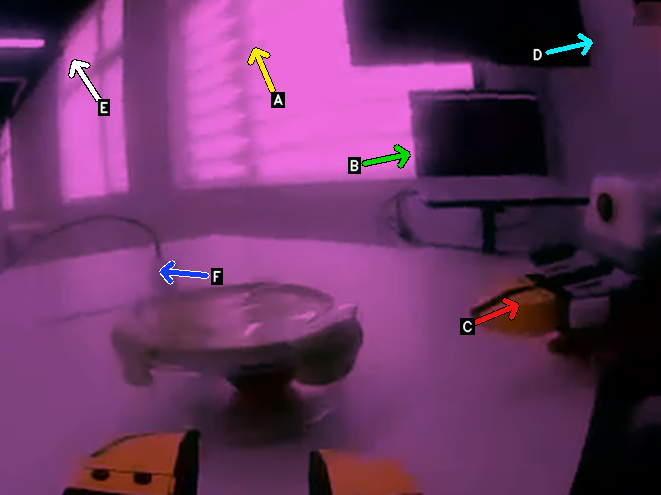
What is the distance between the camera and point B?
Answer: 4.7 ft
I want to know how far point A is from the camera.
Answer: 5.9 ft
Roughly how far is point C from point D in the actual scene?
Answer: 3.3 ft
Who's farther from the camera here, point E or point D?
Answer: point E
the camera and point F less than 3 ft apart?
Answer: yes
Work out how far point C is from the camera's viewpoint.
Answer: 0.9 ft
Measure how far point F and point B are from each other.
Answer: 3.4 ft
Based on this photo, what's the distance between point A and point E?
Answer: 8.7 ft
